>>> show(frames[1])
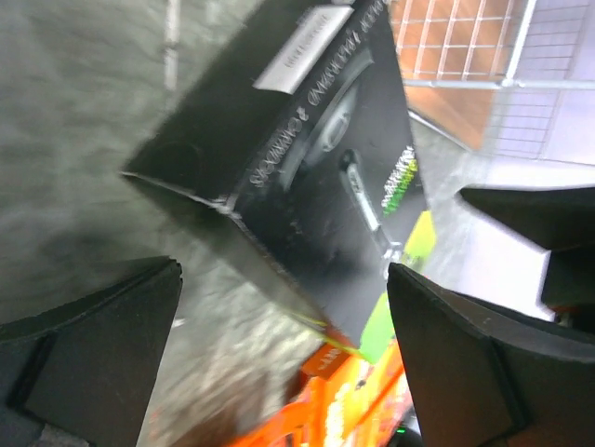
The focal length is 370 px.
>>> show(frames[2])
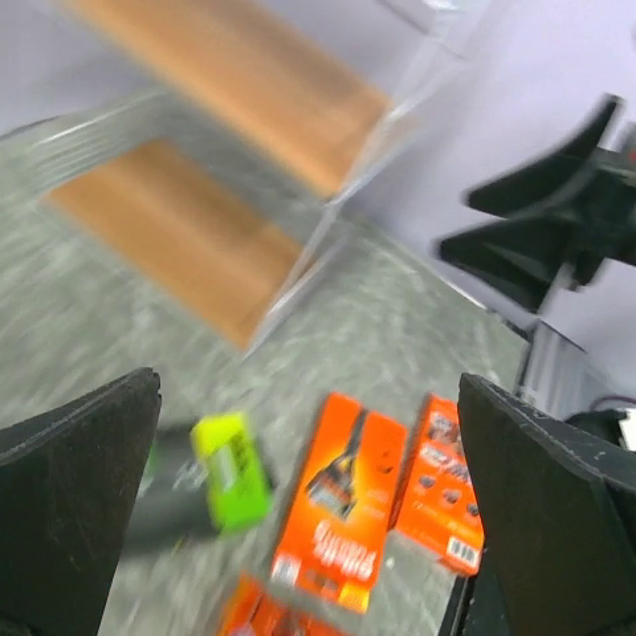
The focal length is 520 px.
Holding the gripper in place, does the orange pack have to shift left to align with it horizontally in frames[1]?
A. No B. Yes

B. Yes

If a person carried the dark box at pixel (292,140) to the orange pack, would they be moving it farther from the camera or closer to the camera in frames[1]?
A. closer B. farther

B. farther

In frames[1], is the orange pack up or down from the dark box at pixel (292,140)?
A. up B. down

B. down

